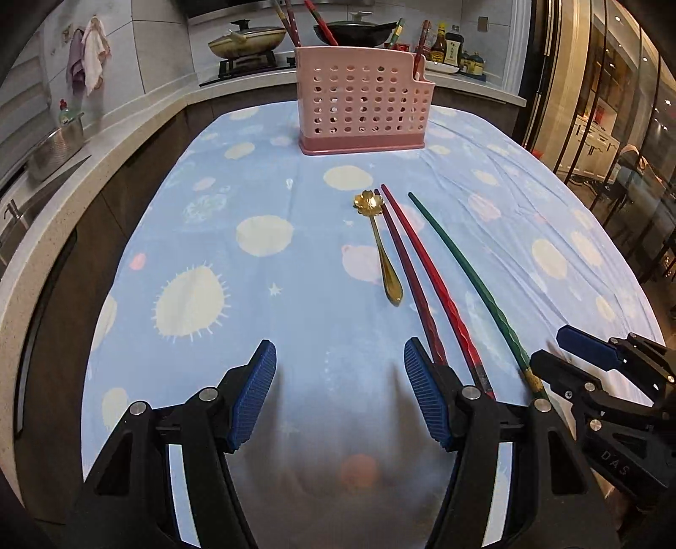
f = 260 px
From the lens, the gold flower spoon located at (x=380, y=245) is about 20.8cm away.
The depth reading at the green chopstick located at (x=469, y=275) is 18.9cm.
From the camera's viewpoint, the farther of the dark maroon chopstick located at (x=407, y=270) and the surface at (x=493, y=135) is the surface at (x=493, y=135).
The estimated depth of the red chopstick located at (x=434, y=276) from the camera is 18.6cm.
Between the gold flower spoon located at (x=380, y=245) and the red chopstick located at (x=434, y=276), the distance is 5.1cm.
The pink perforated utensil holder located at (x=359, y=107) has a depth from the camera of 27.3cm.
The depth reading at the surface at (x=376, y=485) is 10.2cm.
